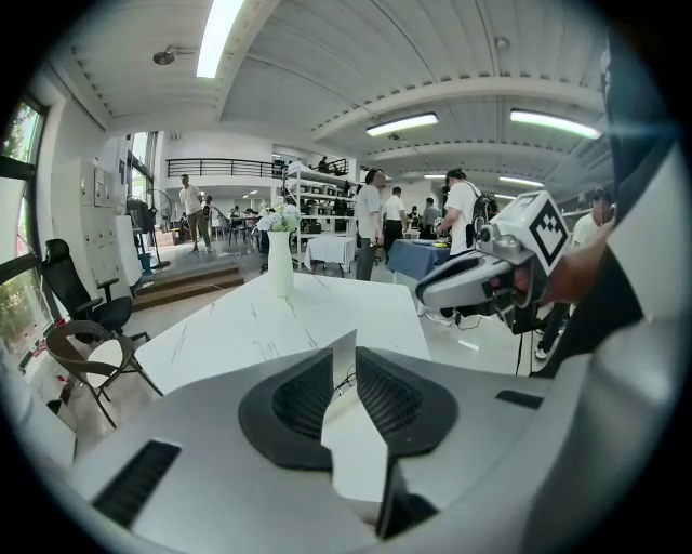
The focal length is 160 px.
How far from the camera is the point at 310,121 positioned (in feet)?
8.015

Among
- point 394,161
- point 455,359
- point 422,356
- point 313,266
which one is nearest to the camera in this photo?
point 422,356

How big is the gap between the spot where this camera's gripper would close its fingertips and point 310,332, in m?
0.336

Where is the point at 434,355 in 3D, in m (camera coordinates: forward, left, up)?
(1.229, -0.789, -0.730)

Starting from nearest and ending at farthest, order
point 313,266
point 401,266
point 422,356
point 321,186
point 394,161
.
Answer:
point 422,356 → point 401,266 → point 313,266 → point 321,186 → point 394,161

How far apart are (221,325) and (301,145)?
394.2 cm

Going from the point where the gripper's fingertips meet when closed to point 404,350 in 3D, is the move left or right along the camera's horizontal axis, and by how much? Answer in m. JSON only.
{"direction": "right", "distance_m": 0.140}

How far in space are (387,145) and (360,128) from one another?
1185mm

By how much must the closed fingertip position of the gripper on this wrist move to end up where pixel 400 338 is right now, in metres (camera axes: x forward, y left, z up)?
(0.291, -0.142, -0.121)

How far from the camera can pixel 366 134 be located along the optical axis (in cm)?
298.5

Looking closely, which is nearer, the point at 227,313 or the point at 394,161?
the point at 227,313

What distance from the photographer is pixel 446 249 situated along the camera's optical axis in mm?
1546

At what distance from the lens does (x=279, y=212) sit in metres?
0.497

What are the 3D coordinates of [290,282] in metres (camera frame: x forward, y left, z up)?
(0.600, 0.203, -0.041)

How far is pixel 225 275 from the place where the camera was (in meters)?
2.378

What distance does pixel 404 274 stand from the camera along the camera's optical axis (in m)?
1.838

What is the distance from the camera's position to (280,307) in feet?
1.688

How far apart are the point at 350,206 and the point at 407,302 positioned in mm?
3978

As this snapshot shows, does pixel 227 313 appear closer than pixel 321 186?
Yes

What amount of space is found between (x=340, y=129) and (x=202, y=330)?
3614mm

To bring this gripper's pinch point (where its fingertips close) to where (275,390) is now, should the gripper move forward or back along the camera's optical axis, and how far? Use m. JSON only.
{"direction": "back", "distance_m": 0.050}

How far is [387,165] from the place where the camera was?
4504 millimetres

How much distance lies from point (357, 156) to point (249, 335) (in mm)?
5062

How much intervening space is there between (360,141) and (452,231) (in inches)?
134.80

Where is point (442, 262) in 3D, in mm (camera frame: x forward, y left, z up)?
(1545, -1030, 102)

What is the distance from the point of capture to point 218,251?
3297mm
